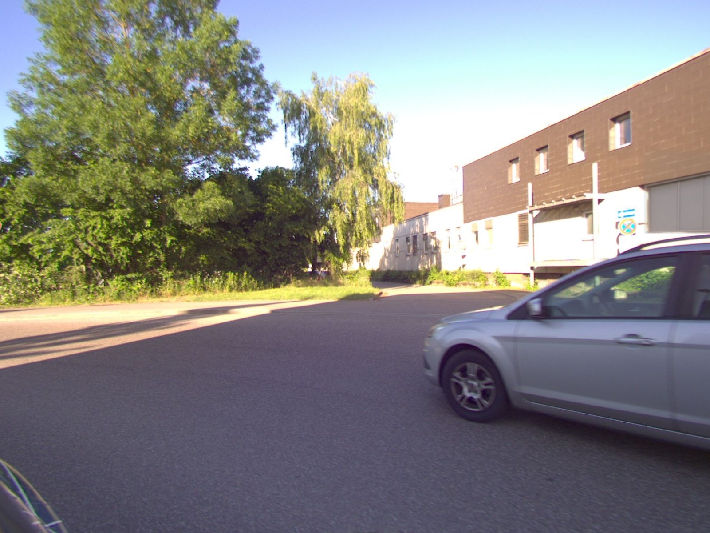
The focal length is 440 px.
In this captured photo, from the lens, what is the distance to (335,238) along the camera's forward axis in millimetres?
27246

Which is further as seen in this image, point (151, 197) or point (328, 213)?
point (328, 213)

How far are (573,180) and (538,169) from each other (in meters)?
2.89

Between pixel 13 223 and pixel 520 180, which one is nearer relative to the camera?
pixel 13 223

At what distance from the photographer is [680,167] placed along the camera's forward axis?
560 inches

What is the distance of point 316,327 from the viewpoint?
9872mm

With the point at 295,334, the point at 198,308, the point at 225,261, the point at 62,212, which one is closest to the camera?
the point at 295,334

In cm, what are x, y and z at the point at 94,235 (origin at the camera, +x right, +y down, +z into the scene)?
(-1005, -117, 1740)

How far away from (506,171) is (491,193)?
1910mm

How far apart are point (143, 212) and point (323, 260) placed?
11.2 m

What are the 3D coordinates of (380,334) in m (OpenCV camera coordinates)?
(0.50, 1.26, 8.50)

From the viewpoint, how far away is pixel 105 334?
33.1 feet

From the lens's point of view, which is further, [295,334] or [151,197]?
[151,197]

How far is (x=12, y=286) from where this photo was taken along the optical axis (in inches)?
681

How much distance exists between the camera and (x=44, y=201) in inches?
643

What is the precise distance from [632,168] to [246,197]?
15.5 m

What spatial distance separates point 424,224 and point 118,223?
77.7 ft

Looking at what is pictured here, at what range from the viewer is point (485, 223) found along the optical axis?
26286mm

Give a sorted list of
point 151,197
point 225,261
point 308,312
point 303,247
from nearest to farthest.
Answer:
point 308,312 < point 151,197 < point 225,261 < point 303,247

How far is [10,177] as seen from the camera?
19051mm

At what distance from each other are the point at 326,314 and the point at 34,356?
6350mm

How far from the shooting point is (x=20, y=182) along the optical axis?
15.7 meters

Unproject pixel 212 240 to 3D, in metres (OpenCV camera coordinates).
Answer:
(-6.86, -1.21, 21.56)
